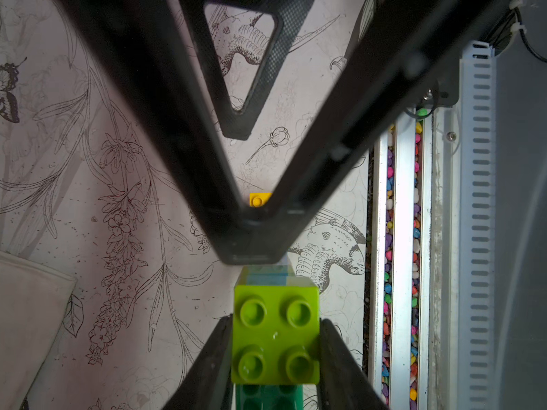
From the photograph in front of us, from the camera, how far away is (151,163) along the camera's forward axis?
24.4cm

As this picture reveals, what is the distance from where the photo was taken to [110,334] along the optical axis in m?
0.238

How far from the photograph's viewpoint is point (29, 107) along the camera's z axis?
9.62 inches

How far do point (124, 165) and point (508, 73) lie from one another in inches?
16.75

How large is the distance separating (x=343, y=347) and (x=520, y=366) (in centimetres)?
31.1

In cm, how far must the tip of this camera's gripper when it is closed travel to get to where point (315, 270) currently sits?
15.4

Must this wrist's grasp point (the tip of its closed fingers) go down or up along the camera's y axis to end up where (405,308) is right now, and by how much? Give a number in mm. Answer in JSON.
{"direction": "down", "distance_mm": 53}

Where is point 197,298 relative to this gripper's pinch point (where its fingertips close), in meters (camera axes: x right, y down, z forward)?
(-0.080, 0.041, 0.145)

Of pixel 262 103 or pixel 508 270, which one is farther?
pixel 508 270

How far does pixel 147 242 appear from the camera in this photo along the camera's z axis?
24.1cm

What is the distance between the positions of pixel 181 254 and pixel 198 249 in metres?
0.018

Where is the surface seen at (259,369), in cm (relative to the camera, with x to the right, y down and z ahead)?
(-0.5, 5.2, 7.8)

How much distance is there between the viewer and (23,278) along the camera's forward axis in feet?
0.761

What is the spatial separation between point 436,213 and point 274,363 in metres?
0.241

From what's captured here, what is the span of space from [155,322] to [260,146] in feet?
0.665

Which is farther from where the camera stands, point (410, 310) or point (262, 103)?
point (410, 310)

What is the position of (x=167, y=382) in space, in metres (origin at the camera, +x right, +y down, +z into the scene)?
(-0.108, 0.169, 0.238)

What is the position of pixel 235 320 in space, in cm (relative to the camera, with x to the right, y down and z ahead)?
(-1.4, 3.8, 8.2)

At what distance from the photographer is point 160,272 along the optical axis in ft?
0.790

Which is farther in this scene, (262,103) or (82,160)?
(82,160)

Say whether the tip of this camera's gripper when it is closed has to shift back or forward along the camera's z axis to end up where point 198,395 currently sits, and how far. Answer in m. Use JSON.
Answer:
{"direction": "back", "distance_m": 0.037}

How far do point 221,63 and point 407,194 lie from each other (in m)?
0.240

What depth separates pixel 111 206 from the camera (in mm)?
242

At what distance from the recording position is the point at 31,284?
0.762 ft

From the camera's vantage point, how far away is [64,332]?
0.781 feet
